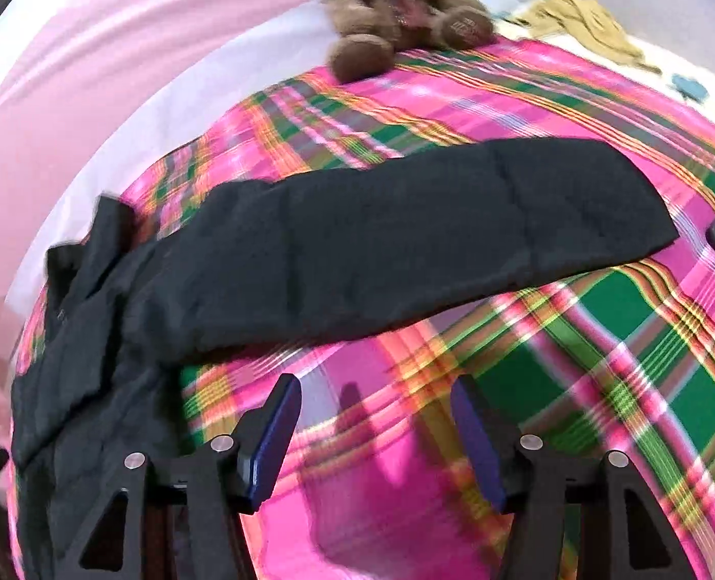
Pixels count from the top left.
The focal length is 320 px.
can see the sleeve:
Yes.
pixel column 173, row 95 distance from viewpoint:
56.2 cm.
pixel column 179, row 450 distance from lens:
15.4 cm.
